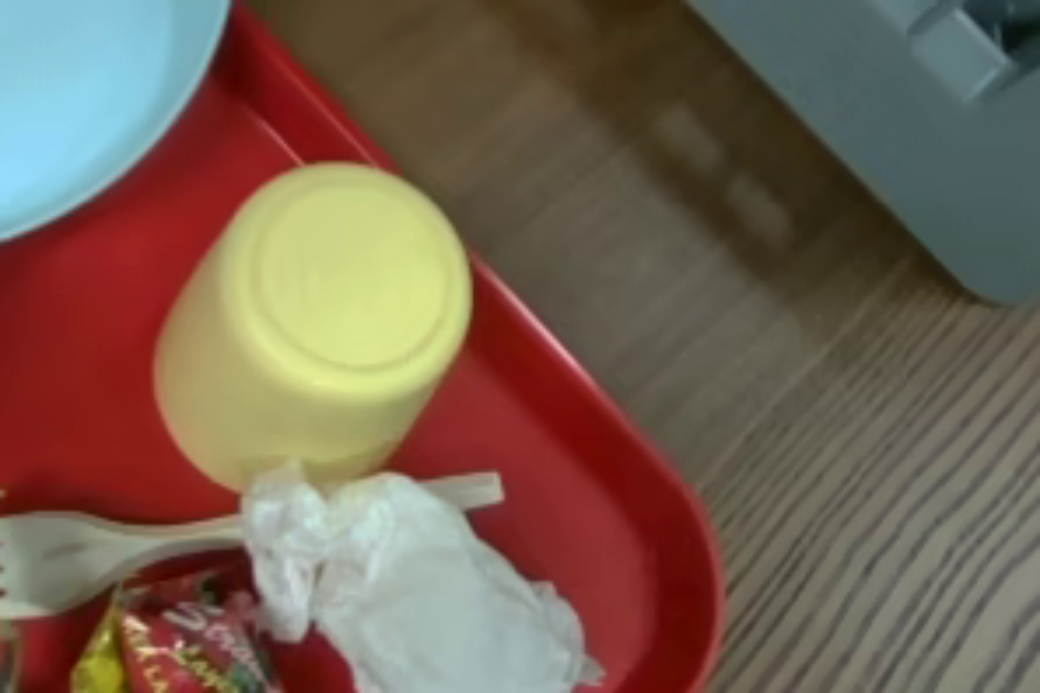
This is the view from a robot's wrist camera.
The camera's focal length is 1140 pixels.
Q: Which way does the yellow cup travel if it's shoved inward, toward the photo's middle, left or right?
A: Right.
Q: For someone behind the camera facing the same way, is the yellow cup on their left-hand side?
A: Yes.
